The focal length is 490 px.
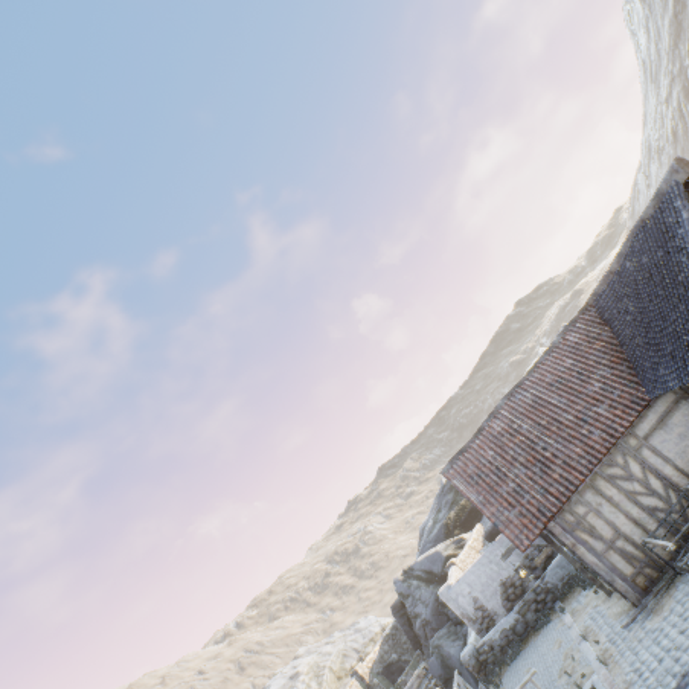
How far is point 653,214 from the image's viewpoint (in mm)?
10467

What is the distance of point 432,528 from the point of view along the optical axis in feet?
109

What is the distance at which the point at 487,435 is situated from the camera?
15676mm

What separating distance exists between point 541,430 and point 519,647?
863 centimetres

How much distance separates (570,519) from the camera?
39.9 ft

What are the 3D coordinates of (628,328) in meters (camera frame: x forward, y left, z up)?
(13.10, -8.10, 0.43)

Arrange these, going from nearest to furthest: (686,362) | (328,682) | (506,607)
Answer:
(686,362) → (506,607) → (328,682)

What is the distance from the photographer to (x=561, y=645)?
1368 centimetres

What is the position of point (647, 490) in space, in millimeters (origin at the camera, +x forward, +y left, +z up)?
(11844, -7952, -3830)

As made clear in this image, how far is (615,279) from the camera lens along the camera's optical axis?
13.5m

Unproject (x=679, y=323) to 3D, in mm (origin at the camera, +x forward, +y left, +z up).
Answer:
(10079, -7403, 436)

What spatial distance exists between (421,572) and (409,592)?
4.45 ft

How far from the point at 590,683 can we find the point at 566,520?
372cm

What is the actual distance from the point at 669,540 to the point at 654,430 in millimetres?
2789

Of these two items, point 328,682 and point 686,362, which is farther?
point 328,682

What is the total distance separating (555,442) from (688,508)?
11.8 ft

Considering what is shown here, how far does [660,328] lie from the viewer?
11.0m

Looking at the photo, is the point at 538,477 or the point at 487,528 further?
the point at 487,528

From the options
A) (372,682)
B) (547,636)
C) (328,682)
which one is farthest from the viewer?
(328,682)

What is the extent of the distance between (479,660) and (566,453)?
391 inches

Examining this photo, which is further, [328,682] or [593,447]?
[328,682]

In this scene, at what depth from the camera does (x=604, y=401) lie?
43.3 feet

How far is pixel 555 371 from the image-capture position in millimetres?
15353
